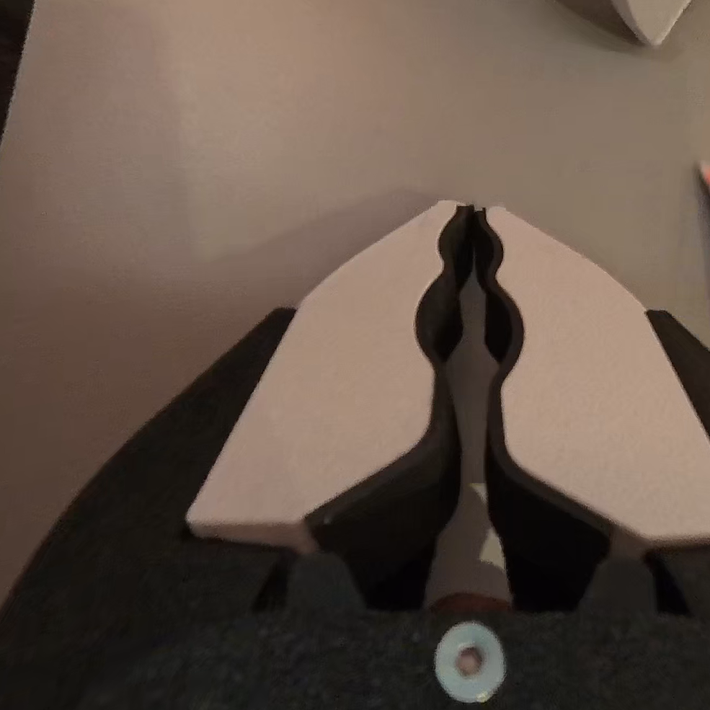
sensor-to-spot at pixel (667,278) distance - 143mm.
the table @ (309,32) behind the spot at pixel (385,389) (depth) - 56mm.
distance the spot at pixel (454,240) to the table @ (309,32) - 71mm.
